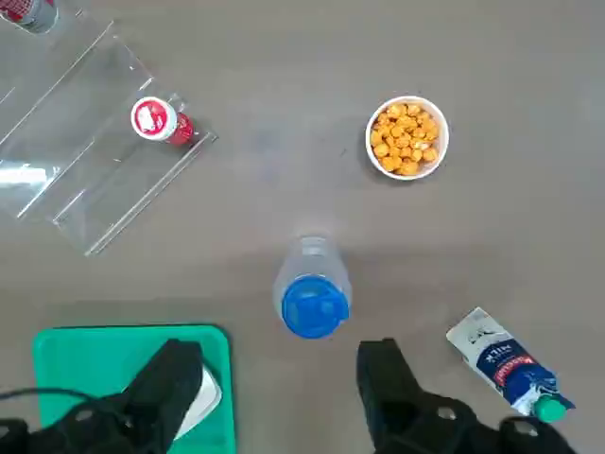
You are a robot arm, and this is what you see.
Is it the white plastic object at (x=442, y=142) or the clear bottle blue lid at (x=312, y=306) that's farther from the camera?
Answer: The white plastic object.
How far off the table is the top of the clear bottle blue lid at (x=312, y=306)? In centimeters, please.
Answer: 24.8cm.
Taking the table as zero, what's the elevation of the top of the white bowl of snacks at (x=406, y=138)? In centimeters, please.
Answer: 6.3cm.
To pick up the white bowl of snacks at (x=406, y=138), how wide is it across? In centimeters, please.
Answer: 11.8cm.
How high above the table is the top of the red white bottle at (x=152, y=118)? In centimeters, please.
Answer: 11.5cm.
